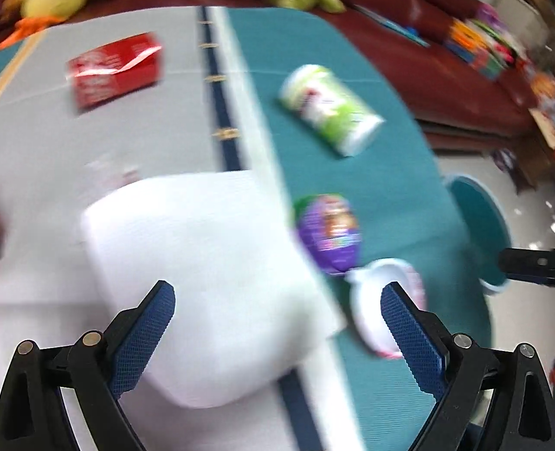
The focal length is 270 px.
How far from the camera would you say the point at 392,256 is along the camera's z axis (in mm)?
211

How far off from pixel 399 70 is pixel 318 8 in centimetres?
32.4

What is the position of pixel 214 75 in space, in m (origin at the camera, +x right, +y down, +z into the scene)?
(-0.072, -0.169, 0.260)

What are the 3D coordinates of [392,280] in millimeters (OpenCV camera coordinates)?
(82, 40, 175)

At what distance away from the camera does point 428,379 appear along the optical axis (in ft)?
0.209

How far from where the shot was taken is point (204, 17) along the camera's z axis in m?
0.328

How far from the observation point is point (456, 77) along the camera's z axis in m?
0.744

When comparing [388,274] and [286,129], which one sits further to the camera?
[286,129]

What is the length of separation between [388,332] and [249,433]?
116 millimetres

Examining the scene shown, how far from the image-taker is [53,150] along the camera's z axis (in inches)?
6.75

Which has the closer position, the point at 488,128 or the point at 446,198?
the point at 446,198

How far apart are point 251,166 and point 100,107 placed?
0.170 meters

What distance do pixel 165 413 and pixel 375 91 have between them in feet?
1.341

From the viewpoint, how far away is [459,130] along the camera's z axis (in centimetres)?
84.9

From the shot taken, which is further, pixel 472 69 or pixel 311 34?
pixel 472 69

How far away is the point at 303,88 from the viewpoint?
22.0 centimetres

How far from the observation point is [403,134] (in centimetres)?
28.6

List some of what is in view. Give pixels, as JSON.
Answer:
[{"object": "white sheet", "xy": [201, 274]}]
